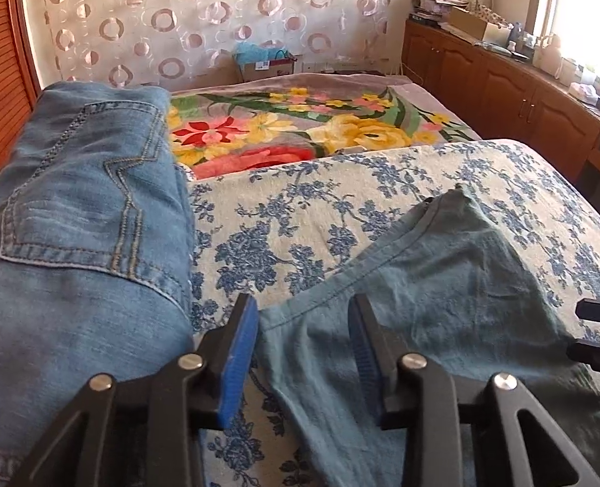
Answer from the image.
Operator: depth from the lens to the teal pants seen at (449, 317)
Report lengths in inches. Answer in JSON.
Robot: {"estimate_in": 7.4}
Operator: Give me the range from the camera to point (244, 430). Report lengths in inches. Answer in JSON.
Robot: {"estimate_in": 6.1}
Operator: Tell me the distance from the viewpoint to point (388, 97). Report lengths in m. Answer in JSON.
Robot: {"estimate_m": 1.123}
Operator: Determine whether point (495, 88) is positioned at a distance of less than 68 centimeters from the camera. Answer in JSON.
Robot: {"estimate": false}
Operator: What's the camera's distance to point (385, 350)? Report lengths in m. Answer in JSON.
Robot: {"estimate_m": 0.085}
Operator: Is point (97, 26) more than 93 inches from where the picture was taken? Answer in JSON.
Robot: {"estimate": false}
